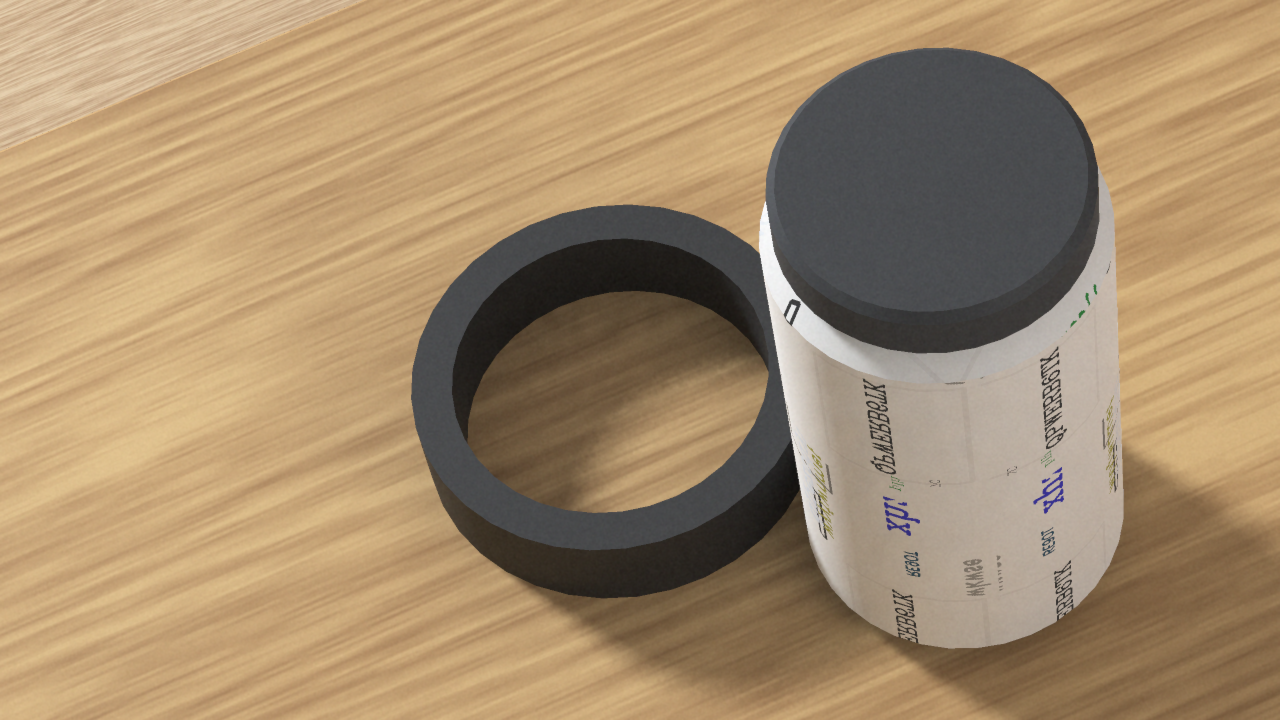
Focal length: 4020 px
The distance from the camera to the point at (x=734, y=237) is 97.0 centimetres.
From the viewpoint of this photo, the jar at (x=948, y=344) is 81.7 centimetres away.
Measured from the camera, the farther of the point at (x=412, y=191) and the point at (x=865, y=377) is the point at (x=412, y=191).
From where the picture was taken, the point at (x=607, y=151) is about 101.7 centimetres away.
